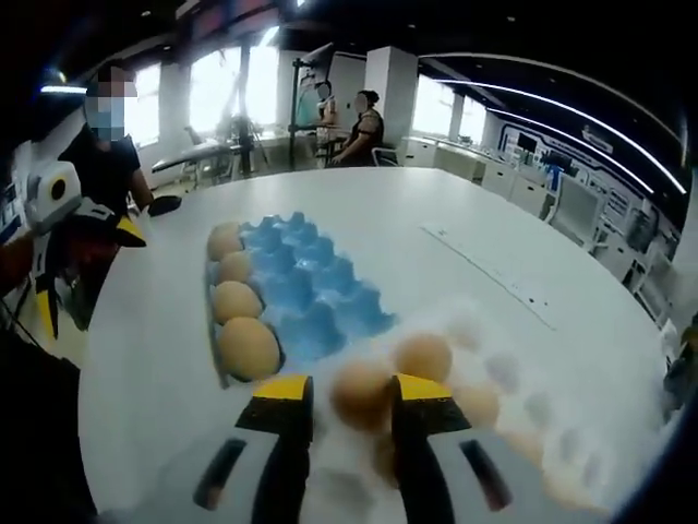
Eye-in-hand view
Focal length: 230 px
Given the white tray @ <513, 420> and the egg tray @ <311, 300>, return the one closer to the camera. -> white tray
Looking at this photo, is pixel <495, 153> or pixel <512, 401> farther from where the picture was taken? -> pixel <495, 153>
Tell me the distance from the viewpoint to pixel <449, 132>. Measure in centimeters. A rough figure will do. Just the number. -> 495
